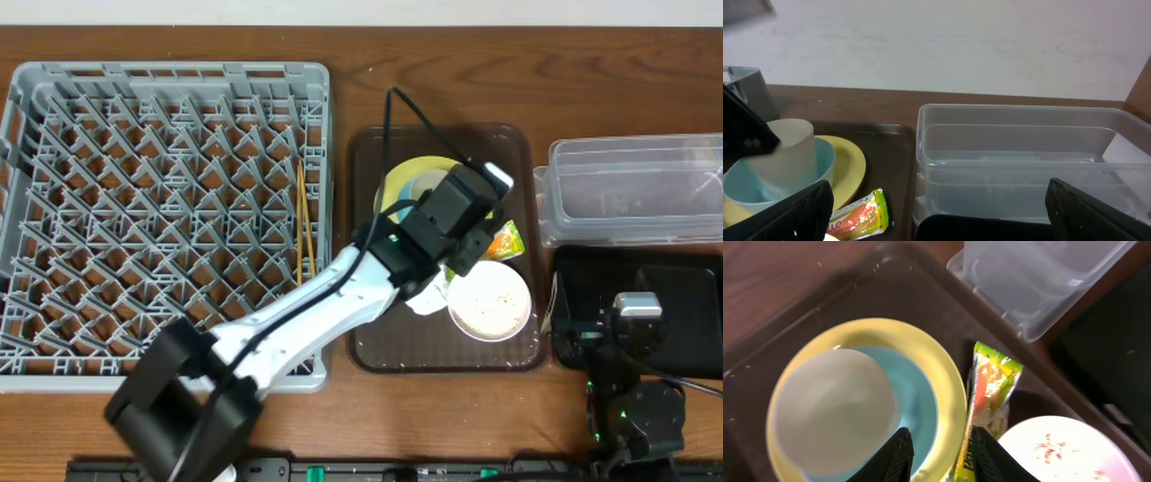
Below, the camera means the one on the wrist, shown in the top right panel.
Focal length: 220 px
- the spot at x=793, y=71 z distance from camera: 0.592 meters.
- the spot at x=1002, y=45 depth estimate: 0.550 meters.
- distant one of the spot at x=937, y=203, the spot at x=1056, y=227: The spot at x=937, y=203.
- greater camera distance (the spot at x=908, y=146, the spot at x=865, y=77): The spot at x=865, y=77.
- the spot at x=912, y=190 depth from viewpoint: 0.290 meters.
